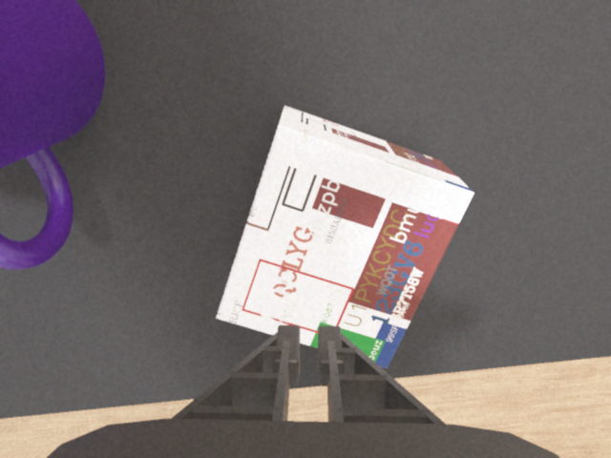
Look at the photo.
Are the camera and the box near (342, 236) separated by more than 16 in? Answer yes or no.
No.

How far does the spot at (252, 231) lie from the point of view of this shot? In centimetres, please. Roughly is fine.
Around 19 cm.

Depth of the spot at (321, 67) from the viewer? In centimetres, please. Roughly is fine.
Around 21 cm.

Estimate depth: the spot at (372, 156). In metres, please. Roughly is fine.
Around 0.18 m.

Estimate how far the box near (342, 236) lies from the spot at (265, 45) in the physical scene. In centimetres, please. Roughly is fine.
Around 9 cm.

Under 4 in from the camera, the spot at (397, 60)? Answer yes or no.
No.

